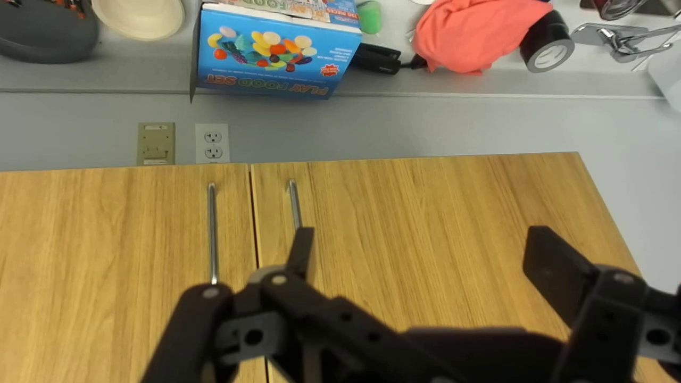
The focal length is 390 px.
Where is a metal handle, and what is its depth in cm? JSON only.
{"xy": [211, 185], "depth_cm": 40.0}
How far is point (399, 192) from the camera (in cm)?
44.6
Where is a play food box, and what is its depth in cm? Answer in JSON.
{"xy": [275, 46], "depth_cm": 69.1}
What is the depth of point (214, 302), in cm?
10.4
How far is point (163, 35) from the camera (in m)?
0.796
